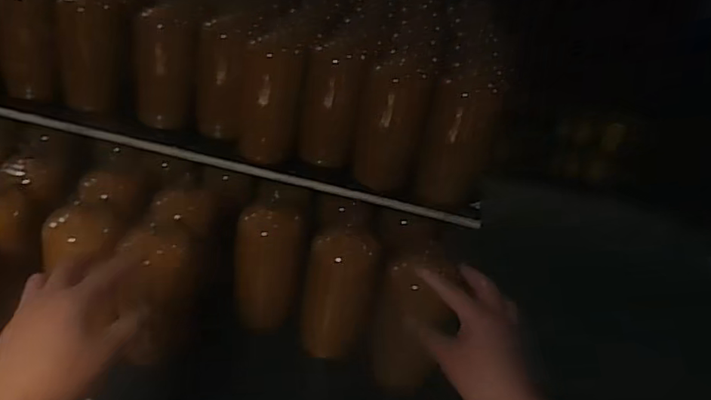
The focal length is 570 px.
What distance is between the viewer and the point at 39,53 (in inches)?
30.75

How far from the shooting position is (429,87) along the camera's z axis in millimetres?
709

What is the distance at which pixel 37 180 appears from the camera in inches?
28.05

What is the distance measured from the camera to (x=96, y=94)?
0.81 metres

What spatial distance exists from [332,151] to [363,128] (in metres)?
0.06

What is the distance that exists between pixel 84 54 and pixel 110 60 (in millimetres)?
40

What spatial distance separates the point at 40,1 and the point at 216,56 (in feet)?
0.86

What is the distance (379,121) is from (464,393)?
1.233 feet

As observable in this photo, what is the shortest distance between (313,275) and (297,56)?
277mm

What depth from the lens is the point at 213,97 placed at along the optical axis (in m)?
0.79

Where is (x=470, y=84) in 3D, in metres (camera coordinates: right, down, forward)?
(0.137, -0.142, 0.692)

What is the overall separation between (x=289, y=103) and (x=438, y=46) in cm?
25.8

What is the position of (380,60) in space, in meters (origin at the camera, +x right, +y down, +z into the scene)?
(0.029, -0.181, 0.723)

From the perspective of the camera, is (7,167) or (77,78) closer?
(7,167)

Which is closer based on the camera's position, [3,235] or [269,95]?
[3,235]

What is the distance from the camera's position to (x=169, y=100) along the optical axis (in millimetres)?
799

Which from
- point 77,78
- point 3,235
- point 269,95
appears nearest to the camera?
point 3,235

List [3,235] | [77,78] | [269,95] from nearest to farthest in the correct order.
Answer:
[3,235], [269,95], [77,78]

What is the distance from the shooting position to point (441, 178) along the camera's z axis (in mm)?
770

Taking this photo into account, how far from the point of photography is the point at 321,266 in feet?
2.22

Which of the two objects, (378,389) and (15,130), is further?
(15,130)

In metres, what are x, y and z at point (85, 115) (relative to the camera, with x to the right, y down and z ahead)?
(-0.411, -0.130, 0.824)

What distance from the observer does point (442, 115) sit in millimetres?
719
